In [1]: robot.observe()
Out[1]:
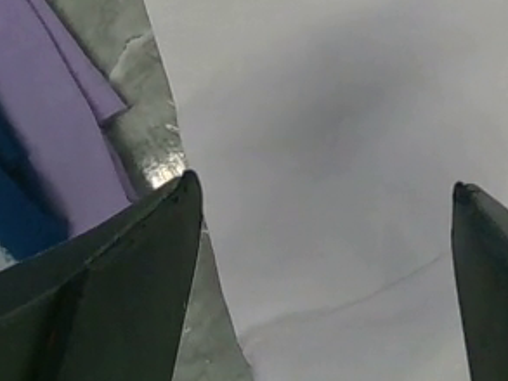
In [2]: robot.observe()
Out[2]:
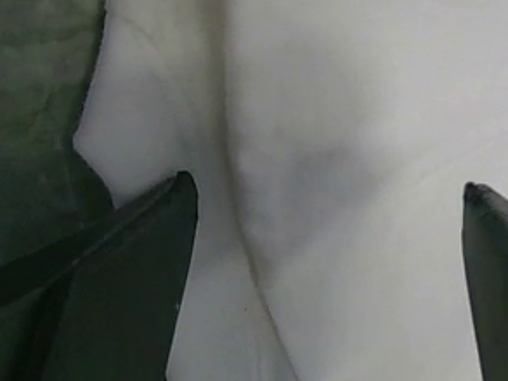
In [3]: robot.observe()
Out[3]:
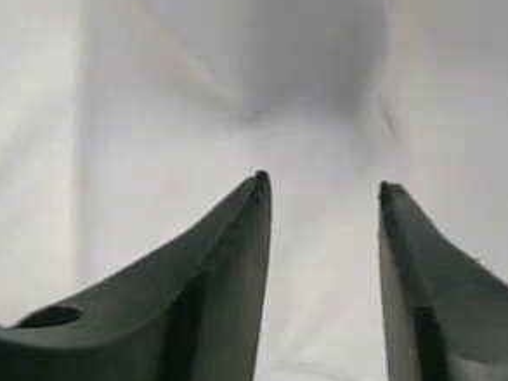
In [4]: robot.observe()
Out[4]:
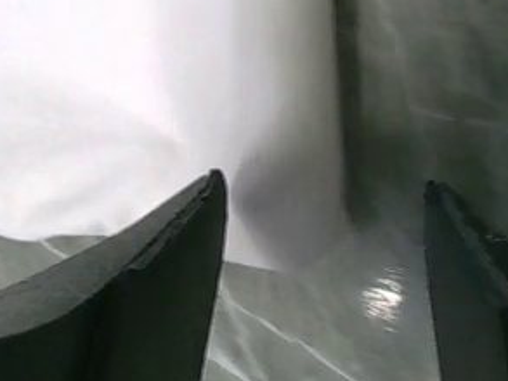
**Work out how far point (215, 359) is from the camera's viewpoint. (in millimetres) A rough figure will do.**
206 millimeters

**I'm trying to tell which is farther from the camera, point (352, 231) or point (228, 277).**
Point (228, 277)

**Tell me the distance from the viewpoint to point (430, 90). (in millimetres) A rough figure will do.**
146 millimeters

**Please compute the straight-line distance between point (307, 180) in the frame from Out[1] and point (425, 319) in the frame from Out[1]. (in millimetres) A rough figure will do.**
72 millimeters

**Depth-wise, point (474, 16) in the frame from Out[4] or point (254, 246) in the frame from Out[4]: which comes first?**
Point (474, 16) in the frame from Out[4]

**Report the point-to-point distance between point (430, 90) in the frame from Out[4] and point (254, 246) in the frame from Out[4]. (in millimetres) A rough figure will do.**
55 millimeters

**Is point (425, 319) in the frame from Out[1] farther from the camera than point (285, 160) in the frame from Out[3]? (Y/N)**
Y

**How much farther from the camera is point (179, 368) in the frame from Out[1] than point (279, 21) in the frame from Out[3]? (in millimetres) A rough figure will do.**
82 millimeters

